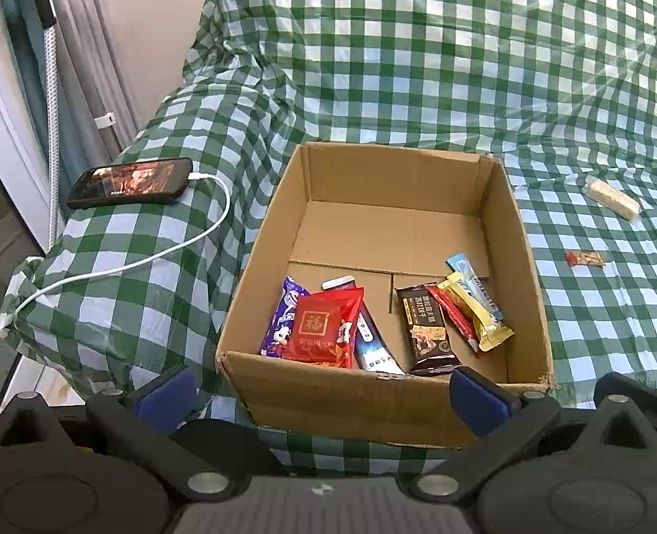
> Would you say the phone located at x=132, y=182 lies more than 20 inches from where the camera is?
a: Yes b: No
b: No
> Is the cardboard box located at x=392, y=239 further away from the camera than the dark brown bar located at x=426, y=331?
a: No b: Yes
b: Yes
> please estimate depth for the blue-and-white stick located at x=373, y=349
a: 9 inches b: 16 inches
b: 16 inches
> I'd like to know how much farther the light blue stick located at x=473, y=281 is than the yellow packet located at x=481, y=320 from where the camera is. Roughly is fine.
3 inches.
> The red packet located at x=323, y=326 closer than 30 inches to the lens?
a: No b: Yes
b: Yes
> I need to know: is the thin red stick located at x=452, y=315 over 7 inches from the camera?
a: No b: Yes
b: Yes
